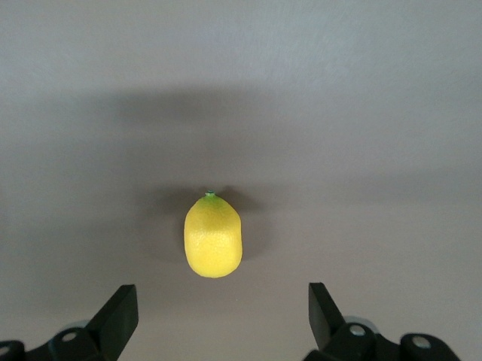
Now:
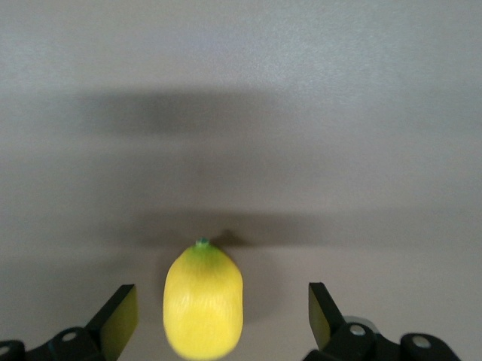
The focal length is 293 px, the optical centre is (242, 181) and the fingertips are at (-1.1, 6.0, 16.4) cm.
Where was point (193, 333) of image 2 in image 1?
[206, 255]
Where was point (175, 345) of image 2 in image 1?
[193, 264]
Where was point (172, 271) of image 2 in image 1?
[190, 213]
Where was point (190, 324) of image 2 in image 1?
[204, 248]
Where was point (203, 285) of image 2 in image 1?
[213, 221]
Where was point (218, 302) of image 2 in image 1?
[224, 232]
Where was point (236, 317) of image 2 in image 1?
[237, 244]
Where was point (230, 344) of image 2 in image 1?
[234, 264]
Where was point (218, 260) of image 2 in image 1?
[222, 205]
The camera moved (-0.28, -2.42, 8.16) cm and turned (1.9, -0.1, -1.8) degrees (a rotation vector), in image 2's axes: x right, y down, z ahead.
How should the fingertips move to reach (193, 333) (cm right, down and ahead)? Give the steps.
Match in image 1: (206, 255)
Lens distortion: small
Without the rotation = (206, 255) rotated by (-1.9, 0.1, 1.8) degrees = (204, 264)
Disparity in y = 264 - 333 = -69 px
Pixels from centre = 264 - 181 = 83 px
Depth = (focal length × move down - pixels from centre × move ahead) / disparity = (293 × (-2.42) - 83 × 8.16) / (-69) = (-709.06 - 677.28) / (-69) = -1386.34 / (-69) = 20.1 cm
Right of the camera ≈ -3.5 cm
Down from the camera ≈ 10.6 cm
Offset = (right, down, depth) - fingertips = (-3.5, 10.6, 20.1) - (-1.1, 6.0, 16.4) = (-2.4, 4.6, 3.7) cm
Between the fingers? no
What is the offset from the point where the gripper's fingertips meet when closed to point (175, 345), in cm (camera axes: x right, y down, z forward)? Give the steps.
Match in image 1: (193, 264)
Lens distortion: small
Without the rotation = (193, 264) rotated by (-1.9, 0.1, 1.8) degrees = (190, 273)
Disparity in y = 273 - 345 = -72 px
Pixels from centre = 273 - 181 = 92 px
Depth = (focal length × move down - pixels from centre × move ahead) / disparity = (293 × (-2.42) - 92 × 8.16) / (-72) = (-709.06 - 750.72) / (-72) = -1459.78 / (-72) = 20.3 cm
Right of the camera ≈ -4.8 cm
Down from the camera ≈ 11.5 cm
Offset = (right, down, depth) - fingertips = (-4.8, 11.5, 20.3) - (-1.1, 6.0, 16.4) = (-3.7, 5.5, 3.9) cm
Between the fingers? no
